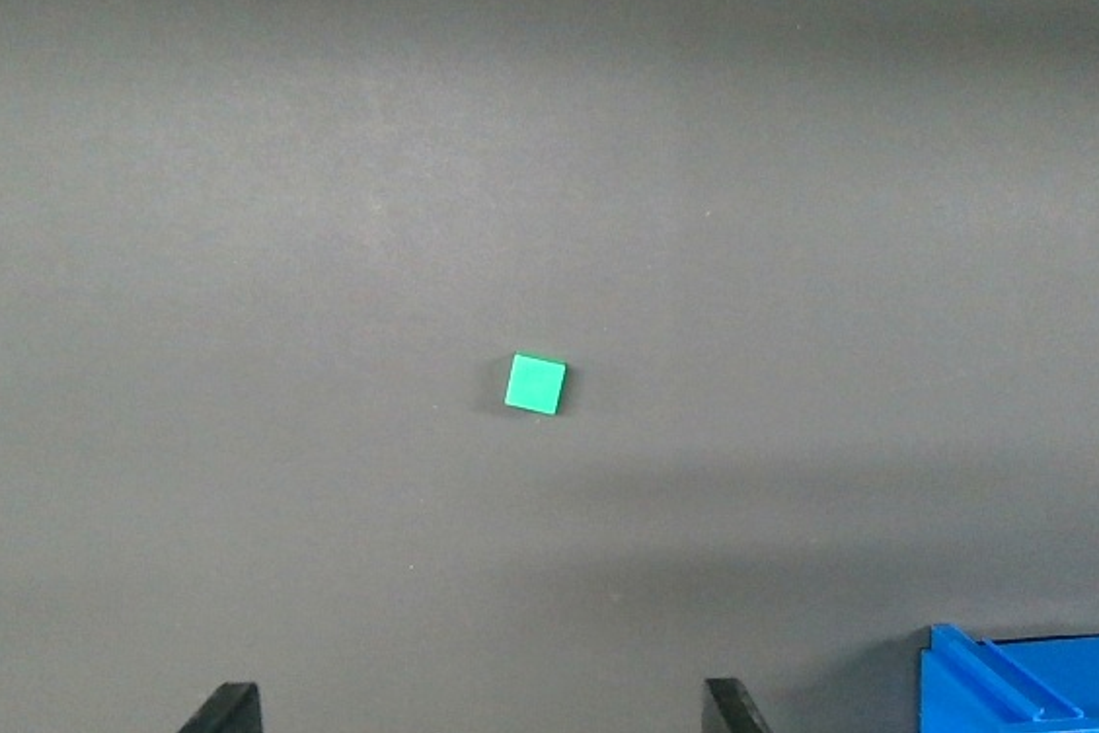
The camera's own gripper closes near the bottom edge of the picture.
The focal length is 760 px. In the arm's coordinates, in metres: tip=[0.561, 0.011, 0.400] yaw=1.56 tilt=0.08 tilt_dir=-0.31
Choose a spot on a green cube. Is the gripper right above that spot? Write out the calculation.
Green cube: pixel (536, 377)
Spot straight below the gripper: (531, 437)
Error right in the image ≈ 0.005 m
Error up in the image ≈ 0.046 m
Image right, in the arm's axes = (cos(yaw), sin(yaw)) = (cos(1.56), sin(1.56)) = (0.011, 1.000)
Image up, in the arm's axes = (-sin(yaw), cos(yaw)) = (-1.000, 0.011)
Move = error right * image right + error up * image up = 0.005 * (0.011, 1.000) + 0.046 * (-1.000, 0.011) = (-0.046, 0.006) m
Target = tip + move = (0.561, 0.011) + (-0.046, 0.006) = (0.515, 0.017) m
Length of the move = sqrt((-0.046)^2 + 0.006^2) = 0.046 m
Lined up (within 0.02 m)? 0.046 >= 0.02, so no
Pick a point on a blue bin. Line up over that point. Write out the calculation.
Blue bin: pixel (1035, 728)
Spot straight below the gripper: (531, 437)
Error right in the image ≈ 0.303 m
Error up in the image ≈ -0.162 m
Image right, in the arm's axes = (cos(yaw), sin(yaw)) = (cos(1.56), sin(1.56)) = (0.011, 1.000)
Image up, in the arm's axes = (-sin(yaw), cos(yaw)) = (-1.000, 0.011)
Move = error right * image right + error up * image up = 0.303 * (0.011, 1.000) + (-0.162) * (-1.000, 0.011) = (0.165, 0.301) m
Target = tip + move = (0.561, 0.011) + (0.165, 0.301) = (0.726, 0.312) m
Length of the move = sqrt(0.165^2 + 0.301^2) = 0.343 m
Lined up to begin with (within 0.02 m)? 0.343 >= 0.02, so no
